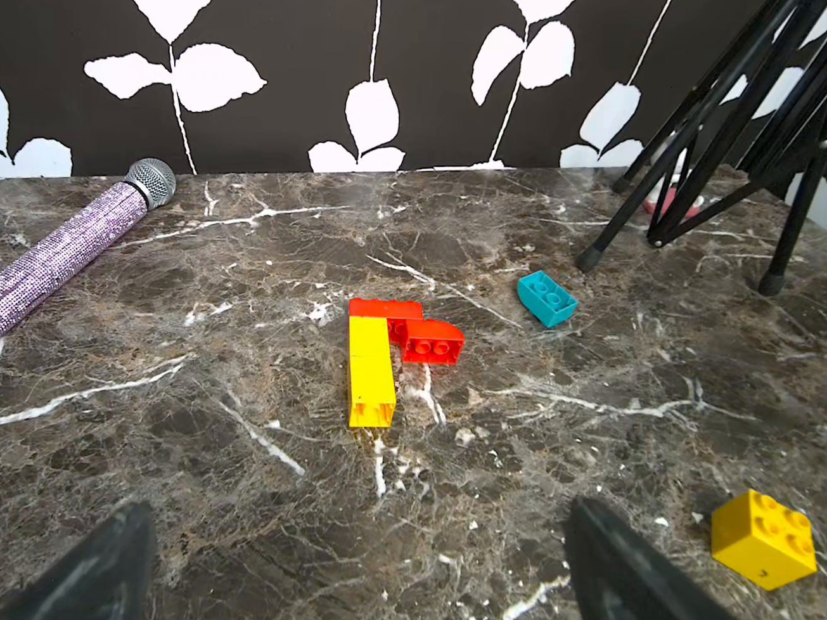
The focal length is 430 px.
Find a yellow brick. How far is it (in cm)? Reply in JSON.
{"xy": [758, 532], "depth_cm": 25.5}
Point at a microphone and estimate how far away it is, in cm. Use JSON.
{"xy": [28, 281], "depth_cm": 35.3}
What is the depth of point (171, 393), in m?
0.327
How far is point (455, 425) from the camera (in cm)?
32.9
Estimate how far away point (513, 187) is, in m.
0.597
